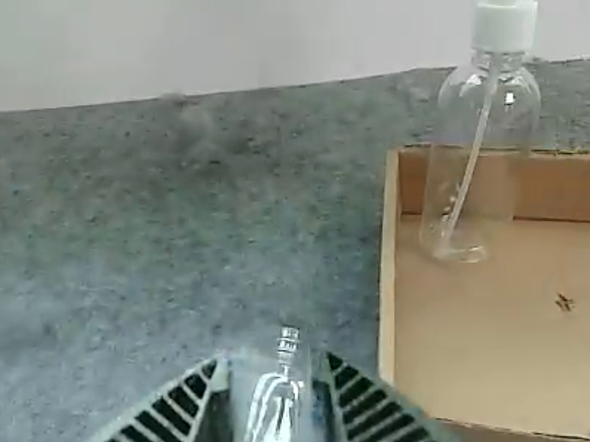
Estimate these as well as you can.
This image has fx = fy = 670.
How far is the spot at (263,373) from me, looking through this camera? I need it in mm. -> Around 285 millimetres.
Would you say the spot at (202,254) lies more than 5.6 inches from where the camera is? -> Yes
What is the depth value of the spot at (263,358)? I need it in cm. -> Roughly 29.1 centimetres.
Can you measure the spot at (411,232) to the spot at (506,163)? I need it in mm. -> I get 65 millimetres.
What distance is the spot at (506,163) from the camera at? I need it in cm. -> Maybe 29.6 centimetres.
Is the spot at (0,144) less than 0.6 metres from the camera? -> Yes
